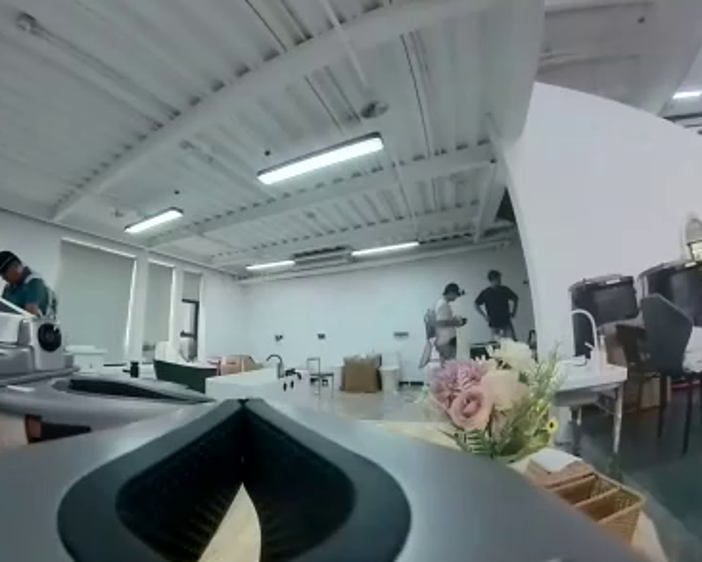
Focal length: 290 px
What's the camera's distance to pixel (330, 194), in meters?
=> 3.534 m
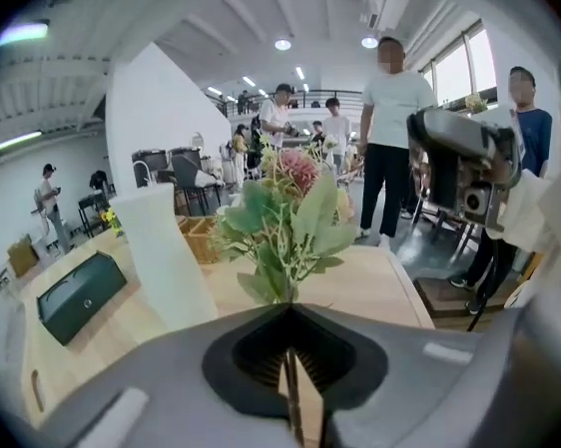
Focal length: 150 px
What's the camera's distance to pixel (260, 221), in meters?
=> 0.117 m
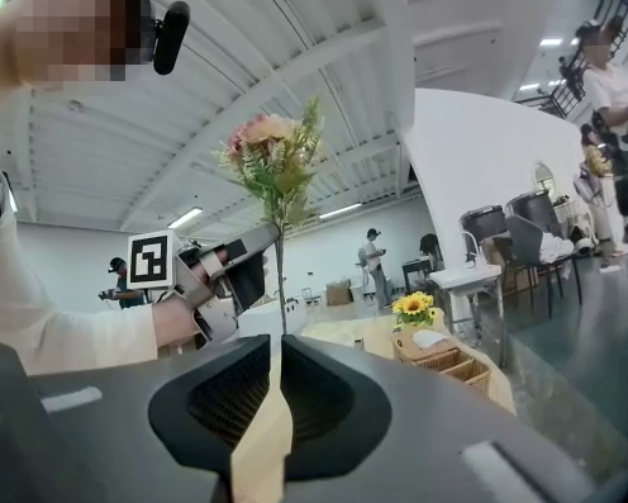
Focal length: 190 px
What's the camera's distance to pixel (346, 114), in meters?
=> 2.164 m
